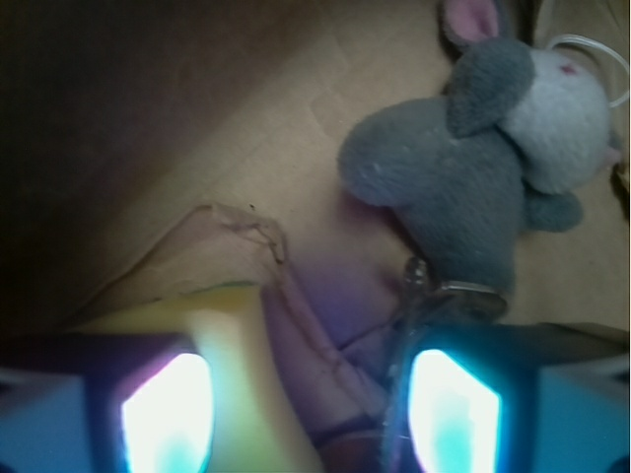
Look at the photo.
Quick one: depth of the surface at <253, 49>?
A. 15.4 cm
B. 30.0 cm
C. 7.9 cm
C
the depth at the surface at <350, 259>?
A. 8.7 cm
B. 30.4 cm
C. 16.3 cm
A
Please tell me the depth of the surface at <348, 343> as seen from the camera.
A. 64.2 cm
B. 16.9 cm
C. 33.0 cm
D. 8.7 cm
D
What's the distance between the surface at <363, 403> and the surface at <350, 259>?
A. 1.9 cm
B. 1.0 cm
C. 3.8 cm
C
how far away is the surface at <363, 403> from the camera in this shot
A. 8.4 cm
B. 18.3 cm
A
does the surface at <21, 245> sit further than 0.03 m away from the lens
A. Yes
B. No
A
